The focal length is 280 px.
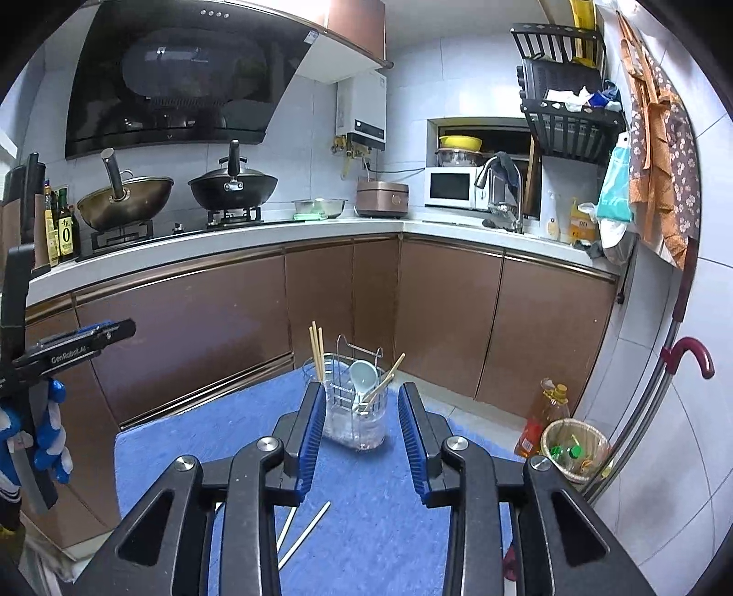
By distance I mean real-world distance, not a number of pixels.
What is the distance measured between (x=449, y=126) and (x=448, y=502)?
6.408 feet

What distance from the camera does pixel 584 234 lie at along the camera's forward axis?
0.988m

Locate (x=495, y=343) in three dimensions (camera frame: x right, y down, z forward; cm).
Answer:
(52.6, 9.6, 102.1)

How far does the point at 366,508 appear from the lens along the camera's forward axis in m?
0.340

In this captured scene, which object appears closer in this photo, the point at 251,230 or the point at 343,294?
the point at 251,230

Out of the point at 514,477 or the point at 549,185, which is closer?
the point at 514,477

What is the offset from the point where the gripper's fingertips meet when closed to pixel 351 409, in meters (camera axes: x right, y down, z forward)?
(-0.017, 0.104, 0.295)

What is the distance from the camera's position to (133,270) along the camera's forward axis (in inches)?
16.72

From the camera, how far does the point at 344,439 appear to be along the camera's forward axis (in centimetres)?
44.9

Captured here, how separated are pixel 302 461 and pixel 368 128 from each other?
5.707 feet

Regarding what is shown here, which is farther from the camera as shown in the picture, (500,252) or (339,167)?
(339,167)

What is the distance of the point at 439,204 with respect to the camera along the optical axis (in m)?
1.520

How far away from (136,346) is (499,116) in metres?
1.861

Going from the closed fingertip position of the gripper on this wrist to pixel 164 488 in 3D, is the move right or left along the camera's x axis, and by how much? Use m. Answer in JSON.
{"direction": "left", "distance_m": 0.056}

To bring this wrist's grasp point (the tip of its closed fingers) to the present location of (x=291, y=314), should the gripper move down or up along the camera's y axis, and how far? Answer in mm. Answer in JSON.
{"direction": "up", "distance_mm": 51}

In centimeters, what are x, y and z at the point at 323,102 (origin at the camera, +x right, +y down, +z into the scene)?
(-22.0, -123.0, 123.7)

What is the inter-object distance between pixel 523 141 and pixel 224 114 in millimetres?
1574

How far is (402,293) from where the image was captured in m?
1.247

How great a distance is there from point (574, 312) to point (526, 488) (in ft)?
3.308

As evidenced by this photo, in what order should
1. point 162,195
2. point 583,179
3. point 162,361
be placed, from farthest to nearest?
point 583,179, point 162,195, point 162,361

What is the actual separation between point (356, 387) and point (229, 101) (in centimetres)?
110.4

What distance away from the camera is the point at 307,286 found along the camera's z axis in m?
0.835

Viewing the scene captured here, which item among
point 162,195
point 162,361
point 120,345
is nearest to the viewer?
point 120,345

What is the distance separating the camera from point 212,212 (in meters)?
0.803

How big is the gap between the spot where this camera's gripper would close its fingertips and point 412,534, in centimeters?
31.1

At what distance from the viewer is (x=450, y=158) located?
1.422 metres

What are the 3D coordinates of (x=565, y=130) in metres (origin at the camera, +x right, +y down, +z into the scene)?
(0.793, -0.736, 0.689)
